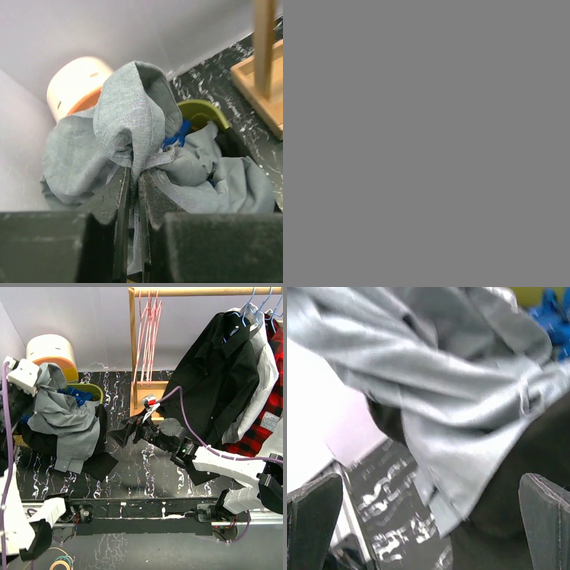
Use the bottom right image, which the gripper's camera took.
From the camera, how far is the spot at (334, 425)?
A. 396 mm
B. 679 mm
B. 679 mm
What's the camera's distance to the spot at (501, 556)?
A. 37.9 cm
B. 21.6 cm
A. 37.9 cm
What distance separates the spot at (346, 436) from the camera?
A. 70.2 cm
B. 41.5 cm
A. 70.2 cm
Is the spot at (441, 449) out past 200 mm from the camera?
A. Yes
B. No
A. Yes
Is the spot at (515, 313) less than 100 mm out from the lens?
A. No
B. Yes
A. No
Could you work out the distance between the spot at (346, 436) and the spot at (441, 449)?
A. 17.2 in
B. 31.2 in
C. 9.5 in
A. 17.2 in
